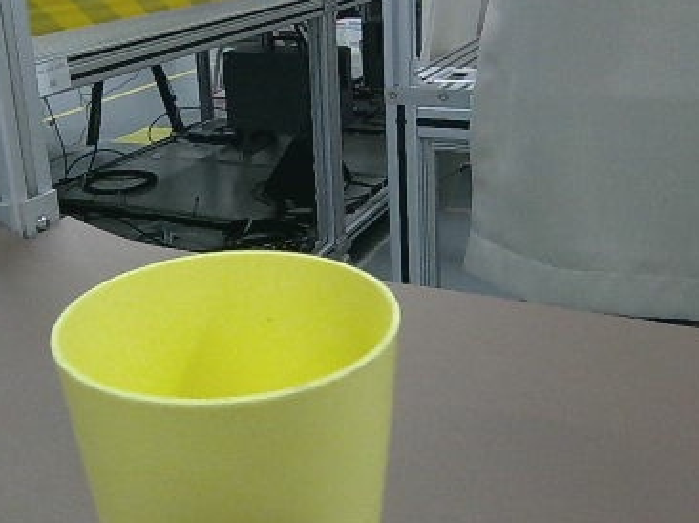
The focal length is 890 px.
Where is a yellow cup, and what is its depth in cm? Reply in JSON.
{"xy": [230, 375], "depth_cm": 23.7}
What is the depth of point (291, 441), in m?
0.172
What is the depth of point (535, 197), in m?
0.968
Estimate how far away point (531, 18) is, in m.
0.922
